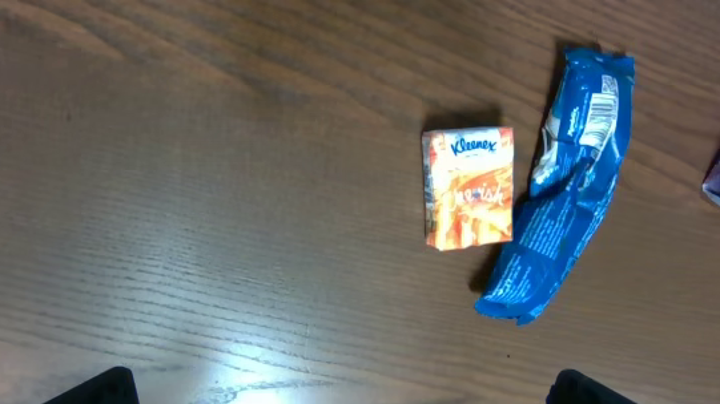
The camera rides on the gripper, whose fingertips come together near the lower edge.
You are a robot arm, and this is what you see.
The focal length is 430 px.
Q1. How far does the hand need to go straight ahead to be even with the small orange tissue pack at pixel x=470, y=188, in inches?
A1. It's 7.2in.

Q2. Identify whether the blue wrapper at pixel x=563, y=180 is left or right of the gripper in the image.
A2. Easy: right.

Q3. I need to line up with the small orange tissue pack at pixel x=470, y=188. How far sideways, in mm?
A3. 81mm to the right to line up with the small orange tissue pack at pixel x=470, y=188.

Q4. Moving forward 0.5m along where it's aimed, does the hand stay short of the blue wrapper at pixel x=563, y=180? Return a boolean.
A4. false

